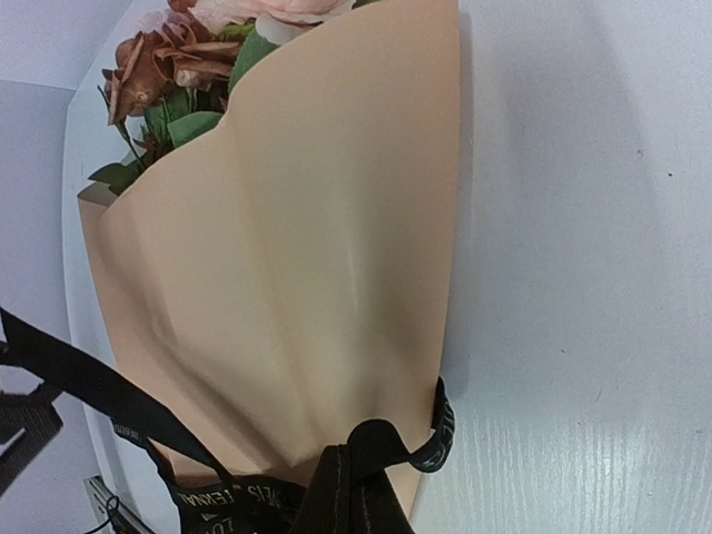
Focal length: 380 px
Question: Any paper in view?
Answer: yes

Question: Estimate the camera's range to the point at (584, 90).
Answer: about 4.3 inches

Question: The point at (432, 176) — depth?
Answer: about 4.2 inches

